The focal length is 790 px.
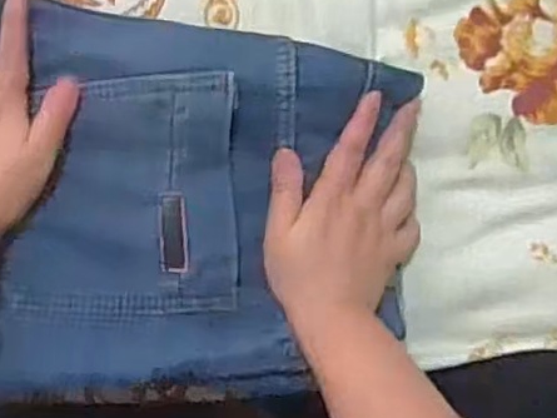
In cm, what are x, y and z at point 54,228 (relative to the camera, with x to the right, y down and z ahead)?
(-13.9, 1.2, 47.7)

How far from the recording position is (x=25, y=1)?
0.47 meters

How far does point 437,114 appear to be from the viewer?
0.57m

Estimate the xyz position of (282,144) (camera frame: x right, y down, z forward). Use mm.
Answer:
(0, -42, 513)

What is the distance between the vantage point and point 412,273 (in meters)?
0.57

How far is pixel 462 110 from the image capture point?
0.57 metres

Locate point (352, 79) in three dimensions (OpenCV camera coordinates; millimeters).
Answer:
(44, -83, 517)

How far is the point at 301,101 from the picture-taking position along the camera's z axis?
50.8 centimetres

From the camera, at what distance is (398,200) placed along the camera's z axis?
541 millimetres

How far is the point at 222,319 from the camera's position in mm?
503

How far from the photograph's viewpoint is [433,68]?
572 millimetres

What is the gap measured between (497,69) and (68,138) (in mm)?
300

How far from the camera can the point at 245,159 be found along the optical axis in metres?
0.50

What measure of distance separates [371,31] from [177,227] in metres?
0.20
